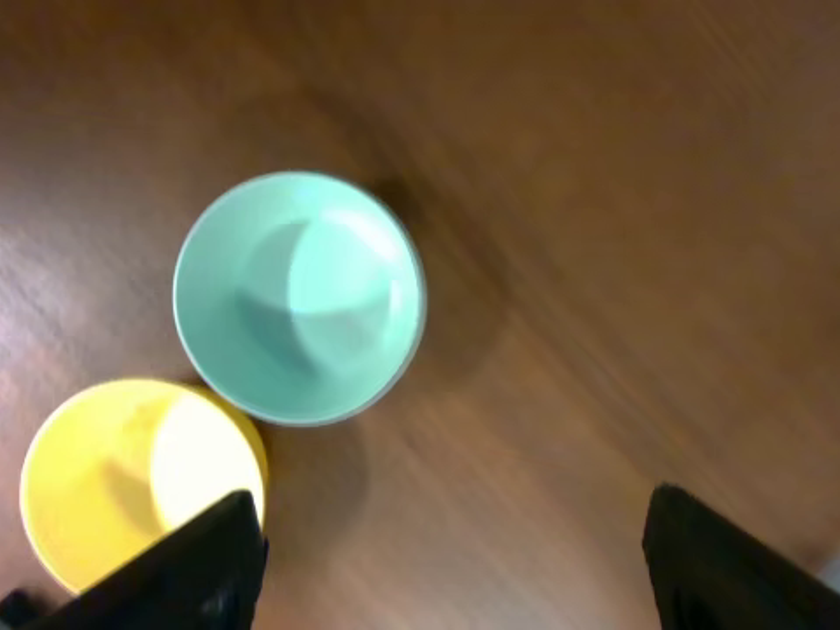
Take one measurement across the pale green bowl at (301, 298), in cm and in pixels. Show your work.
Physical span ≈ 12.4 cm
Edges: (299, 172), (299, 424)
Span in the image = 424 − 172 = 252 px
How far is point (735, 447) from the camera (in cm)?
33.6
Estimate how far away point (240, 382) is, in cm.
29.0
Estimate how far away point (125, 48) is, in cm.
31.3
